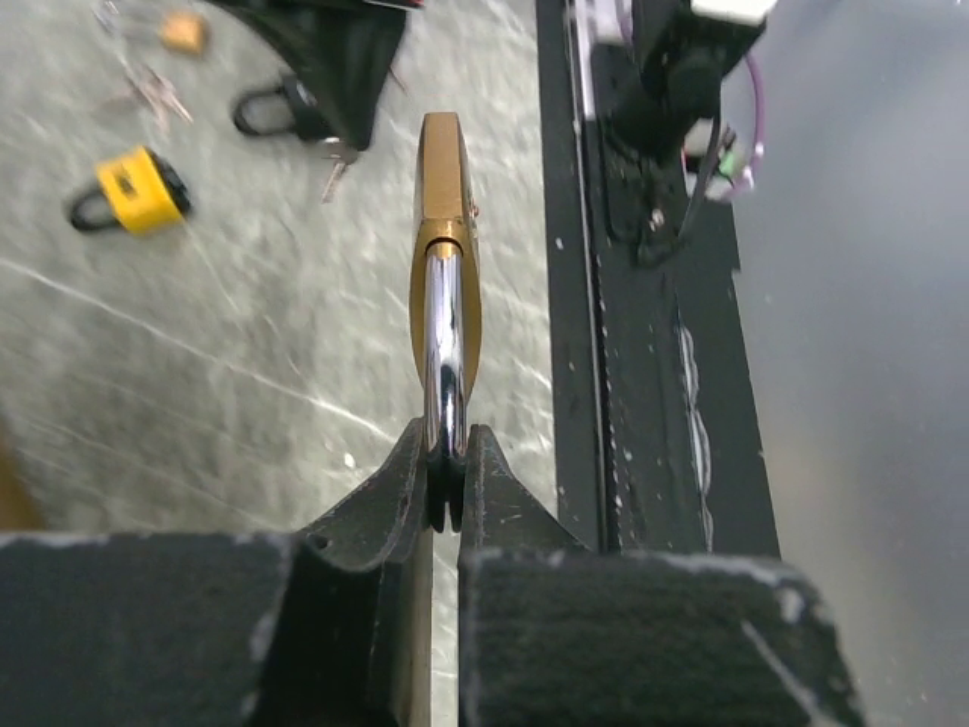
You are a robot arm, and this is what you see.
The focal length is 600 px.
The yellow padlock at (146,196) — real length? ~7.2 centimeters
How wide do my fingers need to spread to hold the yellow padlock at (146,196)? ~4.7 centimeters
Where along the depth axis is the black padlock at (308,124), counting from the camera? ~41.4 centimeters
